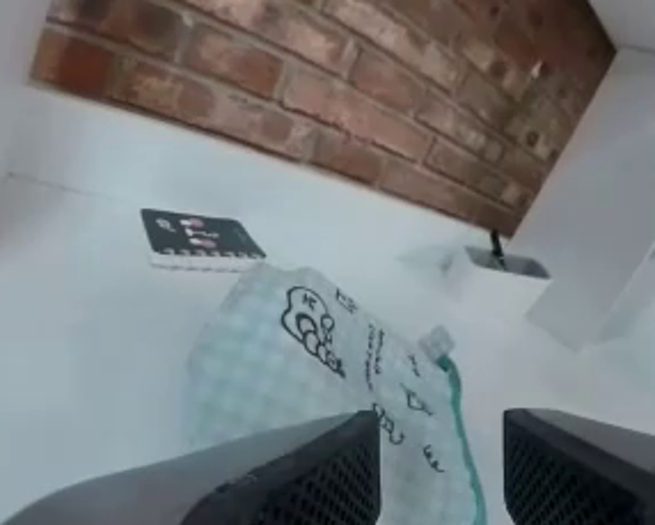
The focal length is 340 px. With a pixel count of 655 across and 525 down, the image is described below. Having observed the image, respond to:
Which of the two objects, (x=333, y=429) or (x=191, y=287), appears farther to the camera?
(x=191, y=287)

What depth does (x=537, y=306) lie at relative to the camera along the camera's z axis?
50.5cm

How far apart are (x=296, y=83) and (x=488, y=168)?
0.38 metres

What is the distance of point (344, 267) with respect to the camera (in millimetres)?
407

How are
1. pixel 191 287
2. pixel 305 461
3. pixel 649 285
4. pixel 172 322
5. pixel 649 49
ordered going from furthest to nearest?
1. pixel 649 285
2. pixel 649 49
3. pixel 191 287
4. pixel 172 322
5. pixel 305 461

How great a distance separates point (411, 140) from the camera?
1.645 feet

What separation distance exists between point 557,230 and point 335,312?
1.603 feet

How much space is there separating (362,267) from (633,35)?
1.895 ft

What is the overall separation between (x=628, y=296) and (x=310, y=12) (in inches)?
30.86

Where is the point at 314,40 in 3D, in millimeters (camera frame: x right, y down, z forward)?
(-28, -262, 380)

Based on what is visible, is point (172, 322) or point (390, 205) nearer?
point (172, 322)

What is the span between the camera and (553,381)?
341mm

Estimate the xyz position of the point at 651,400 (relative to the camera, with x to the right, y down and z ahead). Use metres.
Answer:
(0.495, 0.238, 0.378)

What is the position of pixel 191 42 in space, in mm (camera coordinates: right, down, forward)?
(-159, -229, 345)

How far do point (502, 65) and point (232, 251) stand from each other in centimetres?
49.6

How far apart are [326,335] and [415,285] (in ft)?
0.99

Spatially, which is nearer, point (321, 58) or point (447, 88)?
point (321, 58)

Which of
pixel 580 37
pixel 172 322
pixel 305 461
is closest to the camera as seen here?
pixel 305 461

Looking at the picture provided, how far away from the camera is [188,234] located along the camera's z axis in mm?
321

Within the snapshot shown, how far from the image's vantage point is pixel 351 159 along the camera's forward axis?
0.49 meters

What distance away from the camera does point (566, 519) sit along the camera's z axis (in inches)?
2.21

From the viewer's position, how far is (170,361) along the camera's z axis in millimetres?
210

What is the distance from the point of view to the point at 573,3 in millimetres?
422
